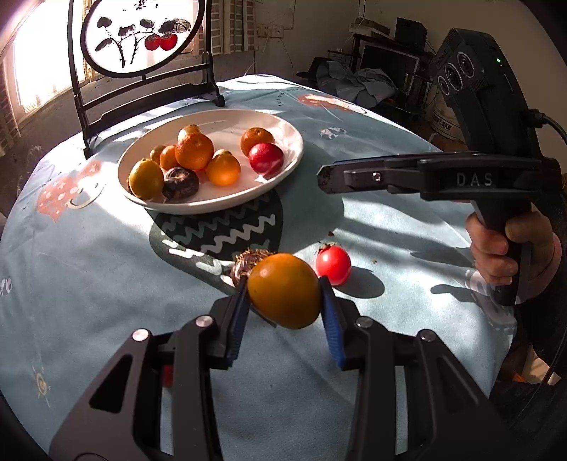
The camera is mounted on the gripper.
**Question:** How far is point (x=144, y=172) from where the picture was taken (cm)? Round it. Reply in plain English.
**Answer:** Measured from the camera, point (x=144, y=172) is 17 cm away.

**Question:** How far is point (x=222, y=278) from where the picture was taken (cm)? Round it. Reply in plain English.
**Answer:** Measured from the camera, point (x=222, y=278) is 17 cm away.

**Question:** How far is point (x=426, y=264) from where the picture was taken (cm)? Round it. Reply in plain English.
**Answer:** Measured from the camera, point (x=426, y=264) is 19 cm away.

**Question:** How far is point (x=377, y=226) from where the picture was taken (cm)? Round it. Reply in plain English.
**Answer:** Measured from the camera, point (x=377, y=226) is 22 cm away.

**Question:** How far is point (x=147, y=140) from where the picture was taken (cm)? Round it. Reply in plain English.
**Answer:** Measured from the camera, point (x=147, y=140) is 28 cm away.

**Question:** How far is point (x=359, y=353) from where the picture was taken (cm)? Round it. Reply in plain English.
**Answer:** Measured from the camera, point (x=359, y=353) is 6 cm away.

